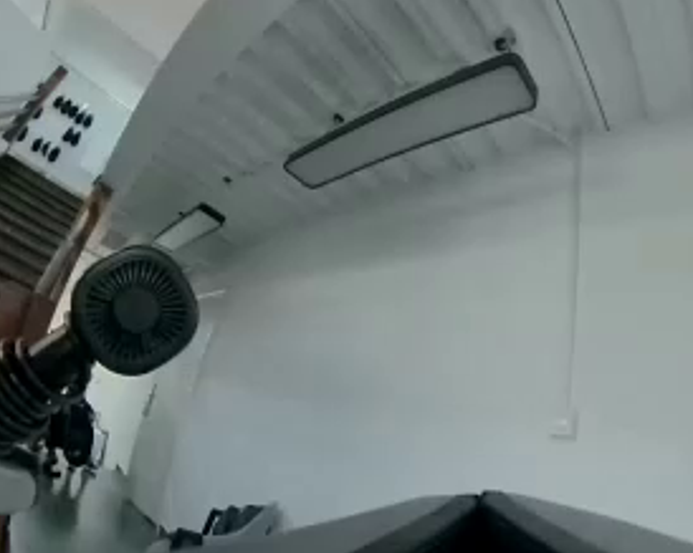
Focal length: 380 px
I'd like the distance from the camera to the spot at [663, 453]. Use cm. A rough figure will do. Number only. 66
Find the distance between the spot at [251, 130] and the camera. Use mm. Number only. 2126
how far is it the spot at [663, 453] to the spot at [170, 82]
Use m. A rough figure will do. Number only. 2.27
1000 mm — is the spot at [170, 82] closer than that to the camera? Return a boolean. false
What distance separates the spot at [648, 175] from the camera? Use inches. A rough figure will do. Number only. 40
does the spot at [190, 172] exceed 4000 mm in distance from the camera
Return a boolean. false
